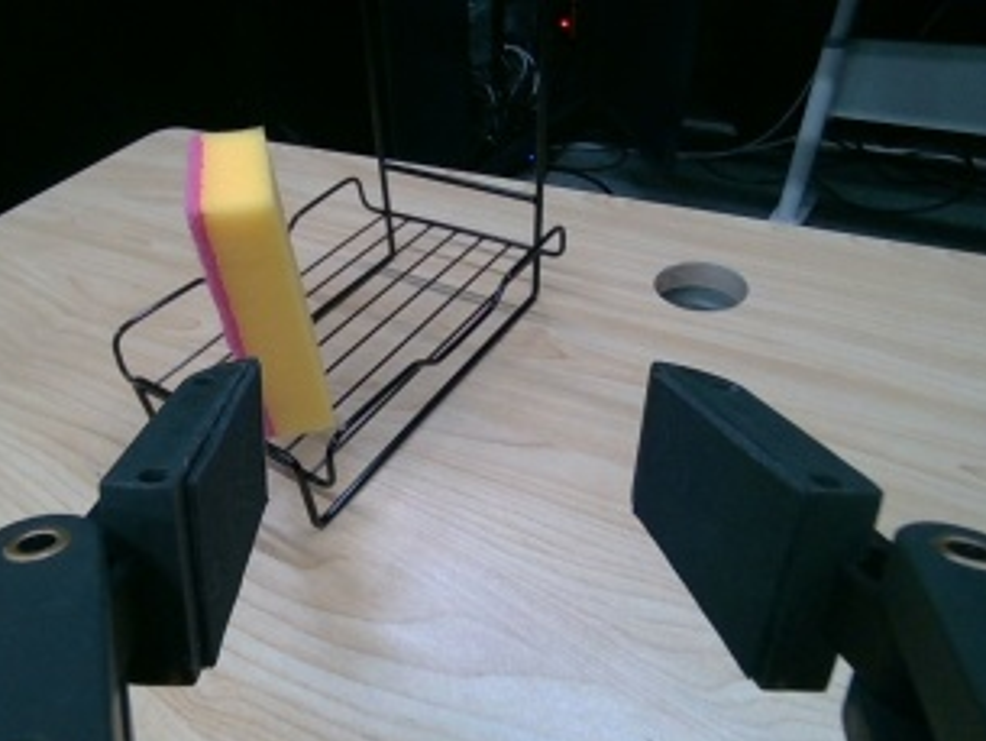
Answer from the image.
**Which side of the image centre is crowded by the sponge, right or left?**
left

**Turning the photo upside down by spinning it 180 degrees, on which side would the sponge appear, right or left?**
right

